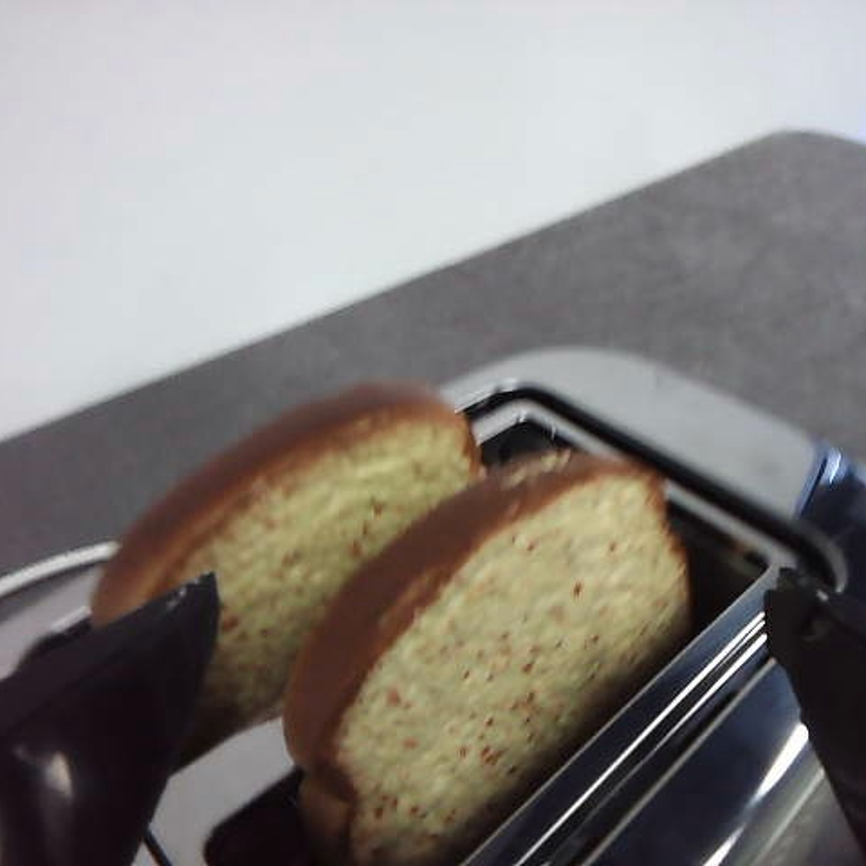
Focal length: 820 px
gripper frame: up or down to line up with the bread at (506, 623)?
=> down
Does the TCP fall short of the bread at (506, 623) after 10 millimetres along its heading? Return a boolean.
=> true
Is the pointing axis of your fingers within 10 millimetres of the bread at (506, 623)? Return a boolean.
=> false
